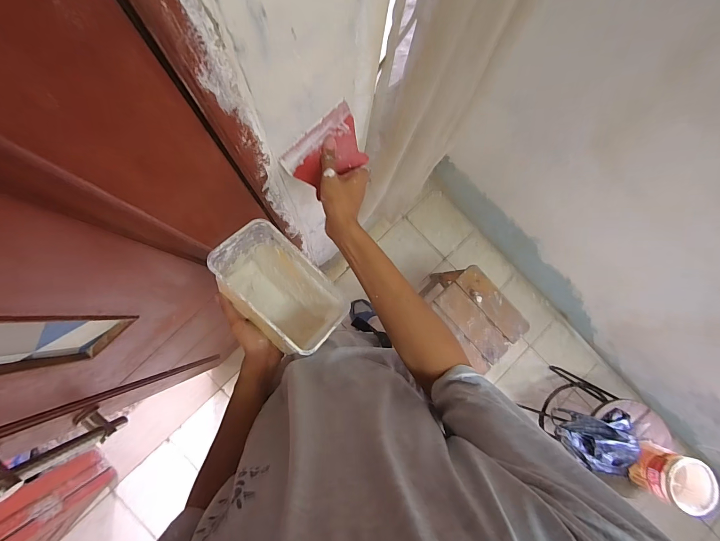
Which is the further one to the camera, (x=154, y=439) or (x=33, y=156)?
(x=154, y=439)

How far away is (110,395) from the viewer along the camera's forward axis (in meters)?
0.695

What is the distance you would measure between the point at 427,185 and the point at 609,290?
918 mm

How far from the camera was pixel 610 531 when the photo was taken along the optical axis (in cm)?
22.2

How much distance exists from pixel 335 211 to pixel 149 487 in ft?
5.573

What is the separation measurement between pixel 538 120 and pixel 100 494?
2.217m

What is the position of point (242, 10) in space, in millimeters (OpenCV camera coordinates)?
(-87, -192, 246)

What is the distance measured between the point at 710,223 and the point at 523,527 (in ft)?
3.735

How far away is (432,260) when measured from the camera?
5.395 feet

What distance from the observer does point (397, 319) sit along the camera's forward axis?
17.63 inches

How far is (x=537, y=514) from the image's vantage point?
0.231 m

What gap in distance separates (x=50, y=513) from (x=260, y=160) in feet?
5.057

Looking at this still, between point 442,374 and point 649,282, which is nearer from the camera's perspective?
point 442,374

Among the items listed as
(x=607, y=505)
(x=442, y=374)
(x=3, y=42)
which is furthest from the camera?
(x=442, y=374)

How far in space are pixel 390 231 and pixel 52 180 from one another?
1477 mm

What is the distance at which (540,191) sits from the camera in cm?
121.1

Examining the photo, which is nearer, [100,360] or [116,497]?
[100,360]

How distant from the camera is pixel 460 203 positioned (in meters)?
1.638

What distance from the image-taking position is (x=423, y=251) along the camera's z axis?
1.651 meters

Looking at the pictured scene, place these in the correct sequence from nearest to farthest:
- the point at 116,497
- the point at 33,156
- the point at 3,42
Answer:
the point at 3,42, the point at 33,156, the point at 116,497

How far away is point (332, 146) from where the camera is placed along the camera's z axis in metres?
0.489

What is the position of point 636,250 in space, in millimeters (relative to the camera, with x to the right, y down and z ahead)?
(944, -70, 1135)

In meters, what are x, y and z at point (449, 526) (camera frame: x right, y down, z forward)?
(0.061, 0.174, 0.226)
